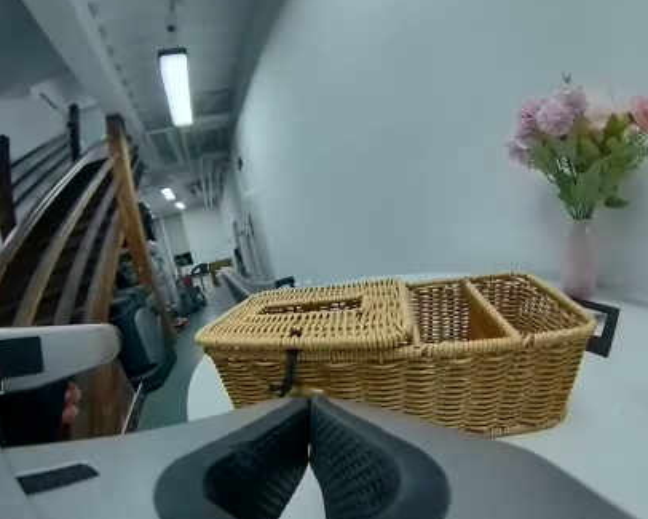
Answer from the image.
Weighing the box at (401, 344) against the point at (479, 200) for camera distance, the nearer is the box at (401, 344).
The point at (112, 107) lies at roughly 172 cm from the camera.
The point at (189, 174) has a depth from the camera of 405 cm.
The point at (168, 235) appears at a camera distance of 426 cm.
The distance between the lens and the point at (320, 187) is 122 cm.
The box at (401, 344) and the point at (420, 117) sit about 66 cm from each other.
